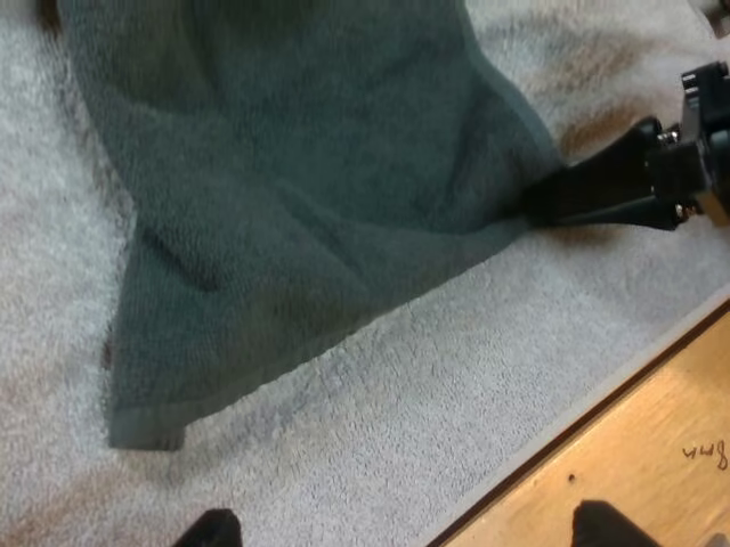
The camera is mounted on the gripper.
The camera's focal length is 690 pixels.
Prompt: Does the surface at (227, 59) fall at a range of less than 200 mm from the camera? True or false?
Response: false

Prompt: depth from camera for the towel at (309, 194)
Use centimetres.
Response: around 33.4 cm

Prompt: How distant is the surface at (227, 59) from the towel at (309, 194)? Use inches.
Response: around 2.8 in

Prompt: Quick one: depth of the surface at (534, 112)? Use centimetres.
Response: around 38.7 cm

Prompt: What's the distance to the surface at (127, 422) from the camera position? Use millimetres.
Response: around 282 mm

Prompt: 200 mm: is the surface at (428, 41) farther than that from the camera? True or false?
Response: true

